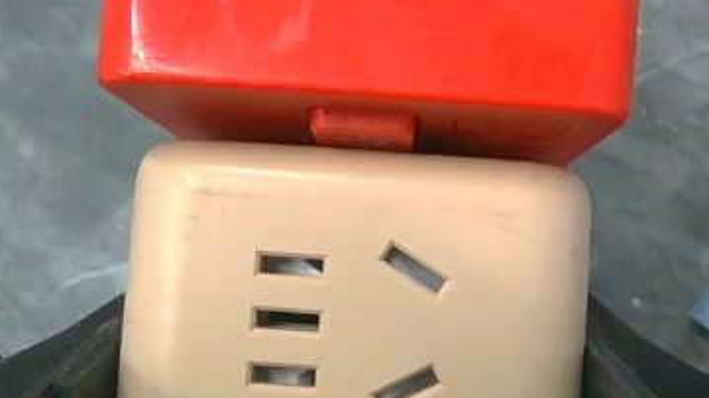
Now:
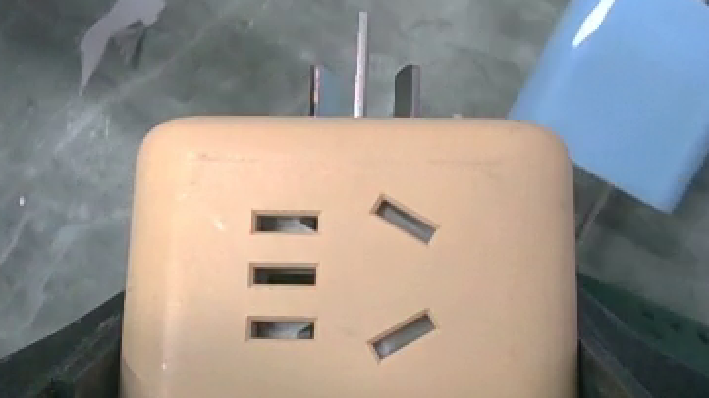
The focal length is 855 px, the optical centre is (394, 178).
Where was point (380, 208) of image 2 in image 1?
moved
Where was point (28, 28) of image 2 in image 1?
hidden
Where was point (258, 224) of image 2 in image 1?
moved
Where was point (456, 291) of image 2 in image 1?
moved
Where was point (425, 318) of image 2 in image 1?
moved
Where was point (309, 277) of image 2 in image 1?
moved
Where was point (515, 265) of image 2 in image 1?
moved
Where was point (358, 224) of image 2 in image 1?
moved
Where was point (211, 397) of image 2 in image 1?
moved
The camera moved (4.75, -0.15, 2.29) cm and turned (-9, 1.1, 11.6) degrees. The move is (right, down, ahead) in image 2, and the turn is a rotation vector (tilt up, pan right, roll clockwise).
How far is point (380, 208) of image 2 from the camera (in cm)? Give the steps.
Match in image 1: it moved, so can't triangulate
Depth ≈ 10.4 cm
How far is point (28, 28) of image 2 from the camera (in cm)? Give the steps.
Match in image 1: hidden, so can't triangulate
Depth ≈ 23.2 cm
